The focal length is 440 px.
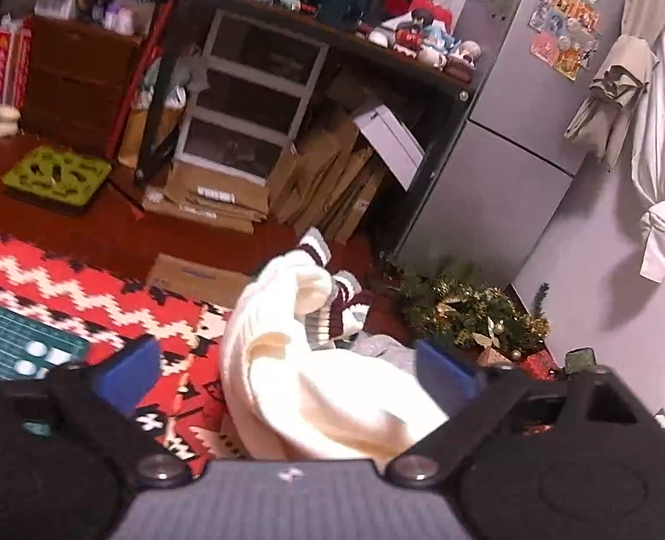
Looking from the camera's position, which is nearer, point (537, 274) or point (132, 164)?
point (132, 164)

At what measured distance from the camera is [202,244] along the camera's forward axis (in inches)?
50.41

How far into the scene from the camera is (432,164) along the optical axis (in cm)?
138.6

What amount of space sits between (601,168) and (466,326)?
0.759 meters

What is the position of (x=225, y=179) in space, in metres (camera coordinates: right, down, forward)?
(-0.406, -0.345, 1.601)

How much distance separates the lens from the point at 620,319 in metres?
1.149

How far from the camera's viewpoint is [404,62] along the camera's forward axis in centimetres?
120.3

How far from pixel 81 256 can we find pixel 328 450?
107.7 centimetres

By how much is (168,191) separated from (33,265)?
45.76 inches

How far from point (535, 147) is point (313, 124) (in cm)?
83.4

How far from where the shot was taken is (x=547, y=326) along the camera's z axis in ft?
4.776

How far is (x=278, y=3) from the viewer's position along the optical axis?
1170 millimetres

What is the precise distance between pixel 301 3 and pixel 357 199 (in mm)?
697

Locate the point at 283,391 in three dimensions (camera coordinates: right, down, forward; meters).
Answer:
(-0.020, 0.052, 0.181)

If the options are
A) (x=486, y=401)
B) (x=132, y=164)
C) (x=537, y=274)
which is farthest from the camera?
(x=537, y=274)

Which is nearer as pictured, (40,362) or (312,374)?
(312,374)

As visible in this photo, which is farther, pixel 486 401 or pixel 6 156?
pixel 6 156

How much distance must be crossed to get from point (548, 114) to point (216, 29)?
1228 millimetres

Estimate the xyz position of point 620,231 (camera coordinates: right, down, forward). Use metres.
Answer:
(0.962, -0.104, 1.208)

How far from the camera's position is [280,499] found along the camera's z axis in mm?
51

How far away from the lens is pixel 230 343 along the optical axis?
7.76 inches

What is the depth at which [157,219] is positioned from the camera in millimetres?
1287

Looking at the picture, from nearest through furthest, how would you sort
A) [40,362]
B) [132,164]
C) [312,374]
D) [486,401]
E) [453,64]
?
[486,401] → [312,374] → [40,362] → [453,64] → [132,164]
